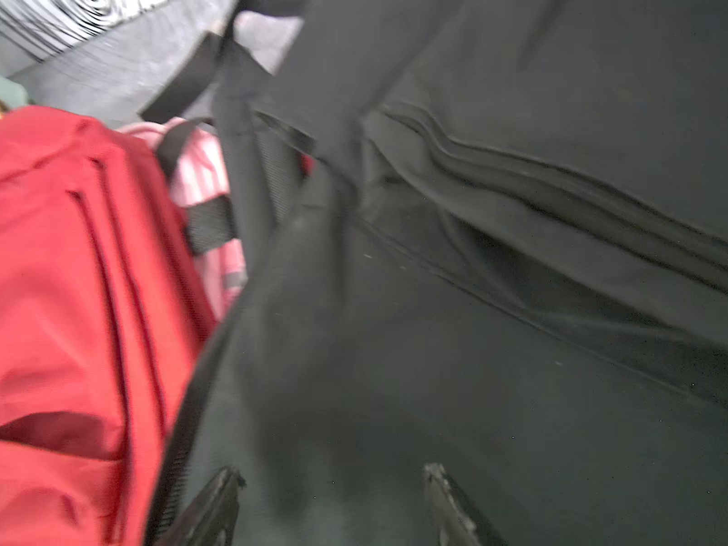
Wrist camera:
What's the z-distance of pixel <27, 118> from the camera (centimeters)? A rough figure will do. approximately 16 centimeters
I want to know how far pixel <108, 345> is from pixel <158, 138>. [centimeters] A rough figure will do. approximately 13 centimeters
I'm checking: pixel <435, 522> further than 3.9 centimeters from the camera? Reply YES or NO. YES
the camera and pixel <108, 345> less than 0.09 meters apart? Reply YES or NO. NO
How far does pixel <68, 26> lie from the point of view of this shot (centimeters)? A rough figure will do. approximately 37 centimeters
